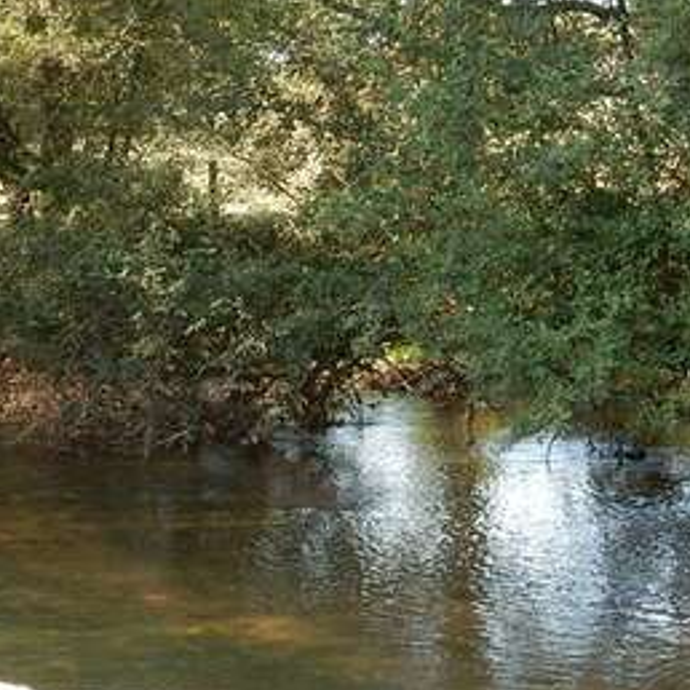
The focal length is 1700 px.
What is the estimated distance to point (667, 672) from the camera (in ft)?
37.4

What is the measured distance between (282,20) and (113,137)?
5557 mm

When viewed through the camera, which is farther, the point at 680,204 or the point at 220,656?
the point at 680,204

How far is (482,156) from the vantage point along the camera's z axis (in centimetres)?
1524

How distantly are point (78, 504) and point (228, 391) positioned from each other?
3.55 m

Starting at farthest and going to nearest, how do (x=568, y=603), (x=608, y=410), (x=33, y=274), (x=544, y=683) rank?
(x=33, y=274) → (x=608, y=410) → (x=568, y=603) → (x=544, y=683)

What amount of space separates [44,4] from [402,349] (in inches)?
331

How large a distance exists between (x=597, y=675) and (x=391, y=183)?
6.00 meters

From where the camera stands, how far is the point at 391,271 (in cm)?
1772

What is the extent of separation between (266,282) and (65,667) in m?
8.91

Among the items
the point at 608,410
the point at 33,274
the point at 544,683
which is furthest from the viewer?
the point at 33,274

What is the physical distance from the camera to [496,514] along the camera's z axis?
1698 cm

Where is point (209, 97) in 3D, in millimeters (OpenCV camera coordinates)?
(-1578, -2884, 19744)

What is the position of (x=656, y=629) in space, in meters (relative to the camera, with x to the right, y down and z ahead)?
(2.25, 2.07, 12.55)

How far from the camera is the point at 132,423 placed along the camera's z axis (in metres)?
21.7

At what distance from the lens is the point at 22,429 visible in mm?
23008

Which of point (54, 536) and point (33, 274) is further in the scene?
point (33, 274)

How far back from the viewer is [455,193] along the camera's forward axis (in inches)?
606

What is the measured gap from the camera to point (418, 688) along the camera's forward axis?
11106mm

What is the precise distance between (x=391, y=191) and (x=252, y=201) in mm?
5721

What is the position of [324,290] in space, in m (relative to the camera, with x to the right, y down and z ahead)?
(-0.23, -0.61, 18.93)

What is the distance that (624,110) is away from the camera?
14.7 meters

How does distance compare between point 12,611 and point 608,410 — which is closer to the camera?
point 12,611
